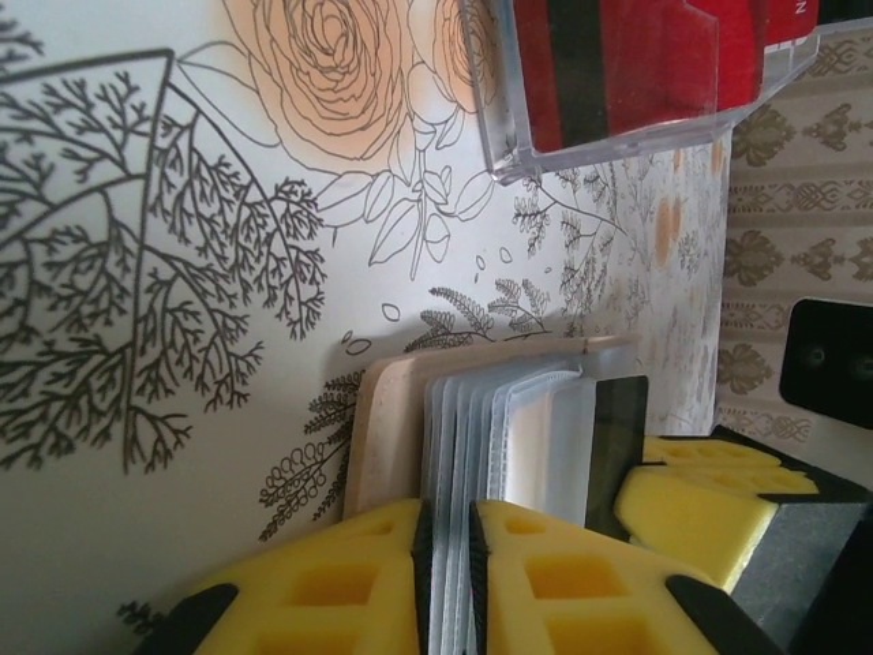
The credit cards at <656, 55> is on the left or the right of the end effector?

right

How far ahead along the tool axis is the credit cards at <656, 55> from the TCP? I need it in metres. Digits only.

0.055

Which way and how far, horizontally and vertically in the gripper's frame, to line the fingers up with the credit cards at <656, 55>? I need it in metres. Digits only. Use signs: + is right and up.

[0.043, 0.075]

